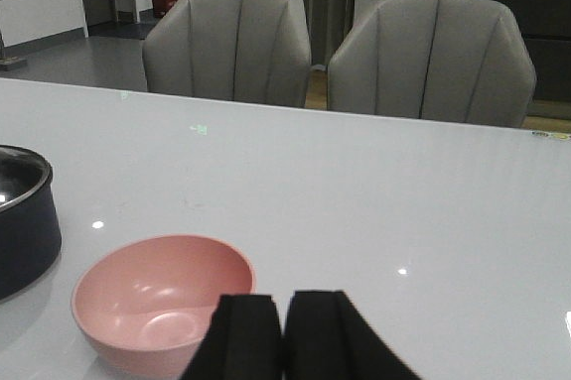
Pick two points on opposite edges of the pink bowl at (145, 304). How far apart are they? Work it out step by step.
Physical size ≈ 13.0 cm
Opposite edges: (102, 357), (207, 238)
Size in pixels = √((207 − 102)² + (357 − 238)²) = 159 px
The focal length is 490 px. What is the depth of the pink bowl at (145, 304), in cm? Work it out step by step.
Depth = focal length × physical size / size in pixels = 490 × 13.0 / 159 = 40.1 cm
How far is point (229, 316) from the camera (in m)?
0.099
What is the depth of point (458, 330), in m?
0.409
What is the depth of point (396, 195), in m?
0.614
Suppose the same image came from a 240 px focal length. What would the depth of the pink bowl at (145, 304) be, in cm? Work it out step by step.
Depth = focal length × physical size / size in pixels = 240 × 13.0 / 159 = 19.6 cm
